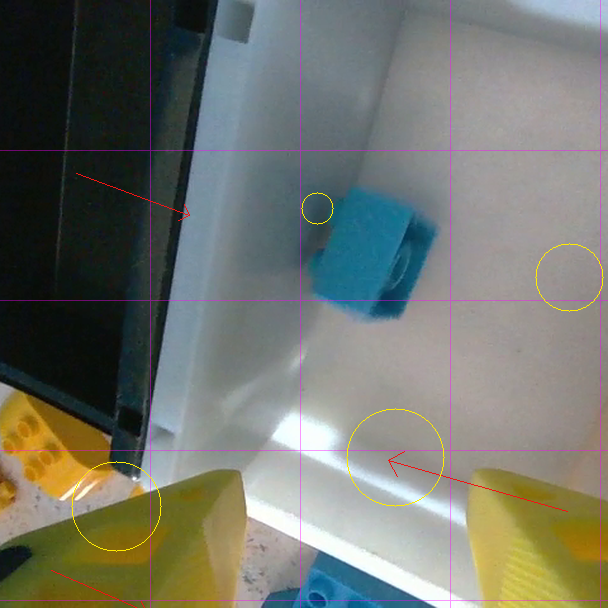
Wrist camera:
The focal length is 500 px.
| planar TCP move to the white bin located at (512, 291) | Right 5.0 cm and up 0.8 cm. |
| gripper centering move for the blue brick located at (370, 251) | Right 0.4 cm and up 2.7 cm. |
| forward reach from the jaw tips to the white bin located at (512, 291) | 7.3 cm. |
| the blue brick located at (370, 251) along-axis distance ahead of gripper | 5.8 cm. |
